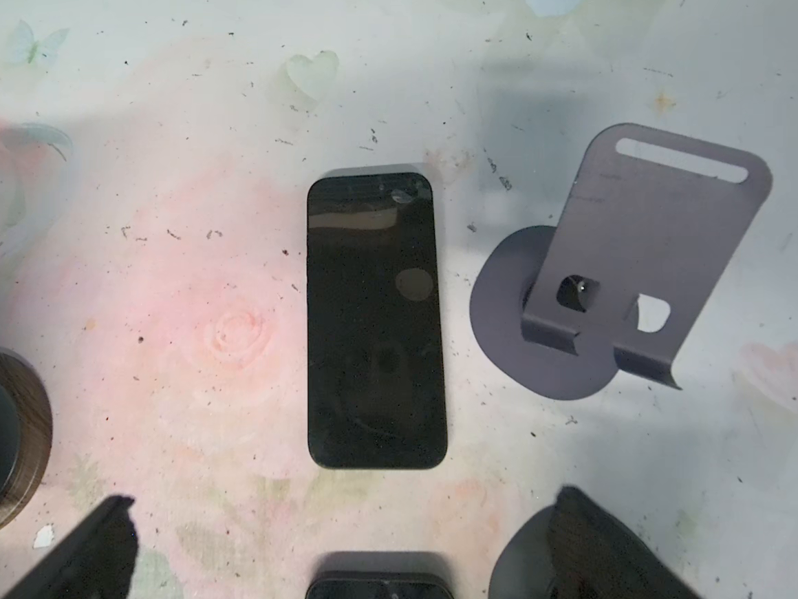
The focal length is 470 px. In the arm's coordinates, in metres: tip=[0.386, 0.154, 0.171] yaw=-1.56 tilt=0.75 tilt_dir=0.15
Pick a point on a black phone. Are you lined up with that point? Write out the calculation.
Black phone: pixel (376, 410)
Going straight down, the gripper lands at: (366, 440)
Error right in the image ≈ 0.005 m
Error up in the image ≈ 0.014 m
Image right, in the arm's axes = (cos(yaw), sin(yaw)) = (cos(-1.56), sin(-1.56)) = (0.011, -1.000)
Image up, in the arm's axes = (-sin(yaw), cos(yaw)) = (1.000, 0.011)
Move = error right × image right + error up × image up = 0.005 × (0.011, -1.000) + 0.014 × (1.000, 0.011) = (0.014, -0.005) m
New position = tip + move = (0.386, 0.154) + (0.014, -0.005) = (0.400, 0.149) m
Distance to move = √(0.014² + (-0.005)²) = 0.015 m
Lined up (within 0.02 m)? 0.015 < 0.02, so yes
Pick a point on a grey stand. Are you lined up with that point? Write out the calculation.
Grey stand: pixel (647, 235)
Going straight down, the gripper lands at: (366, 440)
Error right in the image ≈ 0.110 m
Error up in the image ≈ 0.075 m
Image right, in the arm's axes = (cos(yaw), sin(yaw)) = (cos(-1.56), sin(-1.56)) = (0.011, -1.000)
Image up, in the arm's axes = (-sin(yaw), cos(yaw)) = (1.000, 0.011)
Move = error right × image right + error up × image up = 0.110 × (0.011, -1.000) + 0.075 × (1.000, 0.011) = (0.076, -0.109) m
New position = tip + move = (0.386, 0.154) + (0.076, -0.109) = (0.462, 0.045) m
Distance to move = √(0.076² + (-0.109)²) = 0.133 m
Lined up (within 0.02 m)? 0.133 ≥ 0.02, so no
